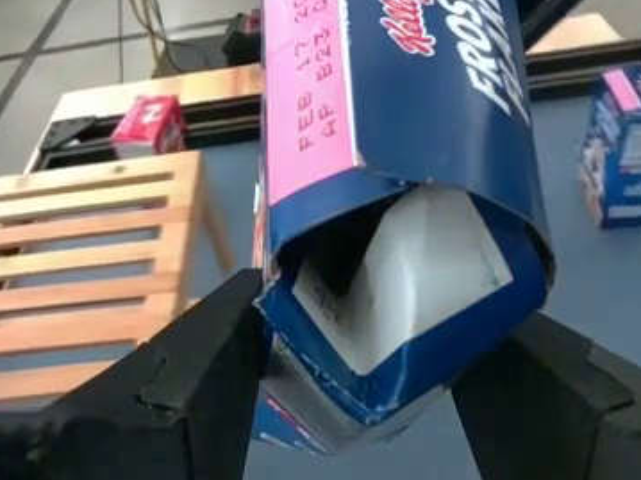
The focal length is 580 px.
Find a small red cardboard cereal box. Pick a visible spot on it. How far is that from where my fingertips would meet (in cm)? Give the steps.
Where the fingertips would meet: at (352, 294), depth ≈ 11.0 cm
Small red cardboard cereal box: at (149, 131), depth ≈ 51.0 cm
Forward = object depth - fingertip depth = 51.0 - 11.0 = 40.0 cm
Right of the fingertips ≈ -14.3 cm
Down from the fingertips ≈ -7.4 cm
Total distance = sqrt(forward^2 + right^2 + down^2) = sqrt(40.0^2 + (-14.3)^2 + (-7.4)^2) = 43.1 cm
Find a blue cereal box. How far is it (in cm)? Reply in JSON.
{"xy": [638, 116], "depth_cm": 42.6}
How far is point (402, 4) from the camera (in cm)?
7.9
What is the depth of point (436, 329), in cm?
6.8
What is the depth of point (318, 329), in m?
0.075
